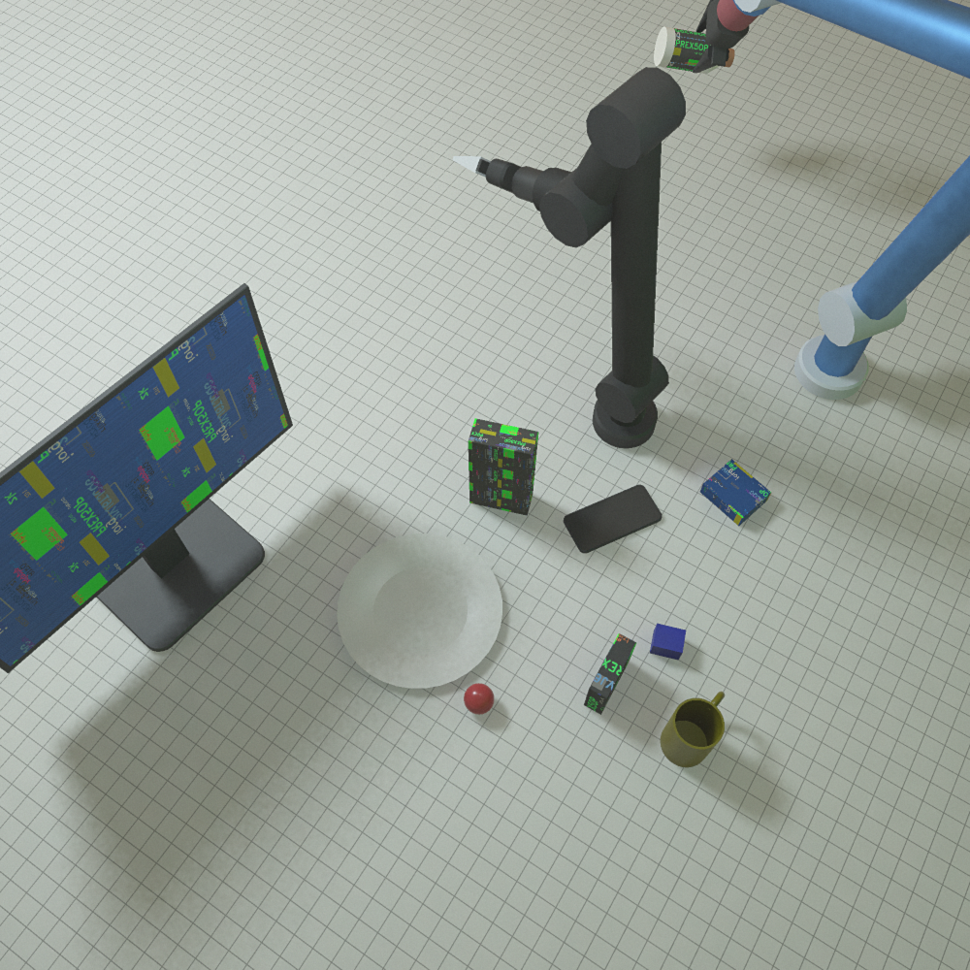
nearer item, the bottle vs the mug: The mug.
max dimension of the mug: 0.12 m.
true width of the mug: 0.07 m.
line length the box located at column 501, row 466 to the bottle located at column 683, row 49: 0.81 m.
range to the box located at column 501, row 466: 1.39 m.
